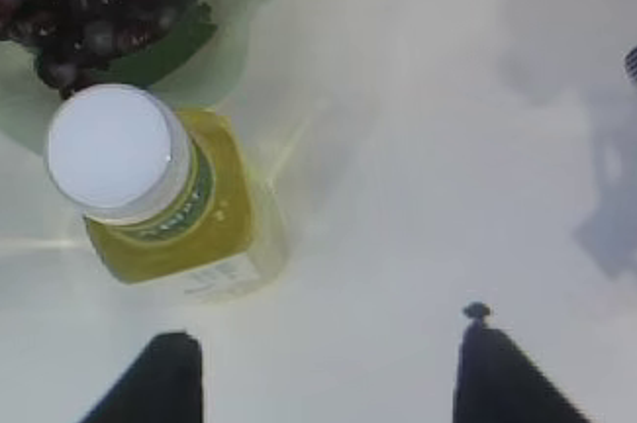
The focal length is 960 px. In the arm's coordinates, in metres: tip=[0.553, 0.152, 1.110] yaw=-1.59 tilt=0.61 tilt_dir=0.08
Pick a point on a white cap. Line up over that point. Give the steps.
White cap: at (116, 149)
Spot straight below the gripper: (368, 384)
Gap right in the image: about -0.070 m
Gap up in the image: about 0.068 m
Image right, in the arm's axes = (cos(yaw), sin(yaw)) = (cos(-1.59), sin(-1.59)) = (-0.019, -1.000)
Image up, in the arm's axes = (-sin(yaw), cos(yaw)) = (1.000, -0.019)
Move = gap right * image right + gap up * image up = -0.070 * (-0.019, -1.000) + 0.068 * (1.000, -0.019) = (0.069, 0.069) m
Target = tip + move = (0.553, 0.152) + (0.069, 0.069) = (0.622, 0.221) m
Length of the move = sqrt(0.069^2 + 0.069^2) = 0.098 m
Lined up before moving (within 0.02 m)? 0.098 >= 0.02, so no
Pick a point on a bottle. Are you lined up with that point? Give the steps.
Bottle: at (177, 216)
Spot straight below the gripper: (368, 384)
Gap right in the image: about -0.059 m
Gap up in the image: about 0.053 m
Image right, in the arm's axes = (cos(yaw), sin(yaw)) = (cos(-1.59), sin(-1.59)) = (-0.019, -1.000)
Image up, in the arm's axes = (-sin(yaw), cos(yaw)) = (1.000, -0.019)
Move = gap right * image right + gap up * image up = -0.059 * (-0.019, -1.000) + 0.053 * (1.000, -0.019) = (0.054, 0.058) m
Target = tip + move = (0.553, 0.152) + (0.054, 0.058) = (0.607, 0.210) m
Length of the move = sqrt(0.054^2 + 0.058^2) = 0.079 m
Lined up (within 0.02 m)? 0.079 >= 0.02, so no
